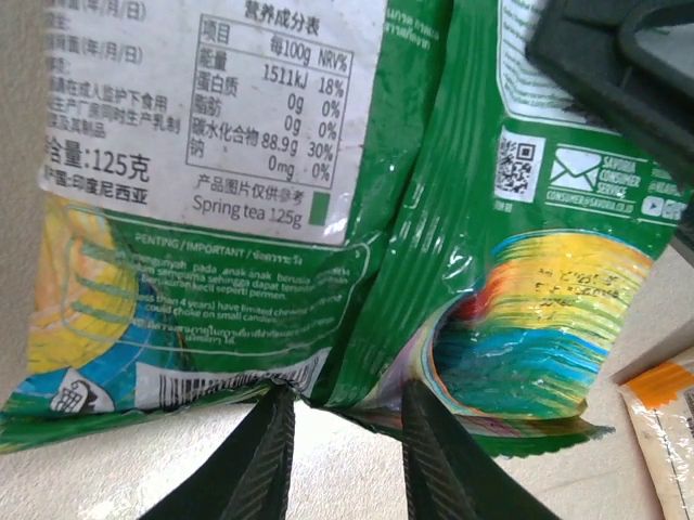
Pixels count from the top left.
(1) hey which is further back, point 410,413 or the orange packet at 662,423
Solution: the orange packet at 662,423
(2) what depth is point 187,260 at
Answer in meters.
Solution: It's 0.069 m away.
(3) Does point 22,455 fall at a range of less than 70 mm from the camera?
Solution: no
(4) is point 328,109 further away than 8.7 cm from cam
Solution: no
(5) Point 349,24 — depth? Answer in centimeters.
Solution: Looks like 6.4 cm.
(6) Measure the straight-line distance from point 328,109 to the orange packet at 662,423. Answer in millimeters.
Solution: Just about 142 mm.
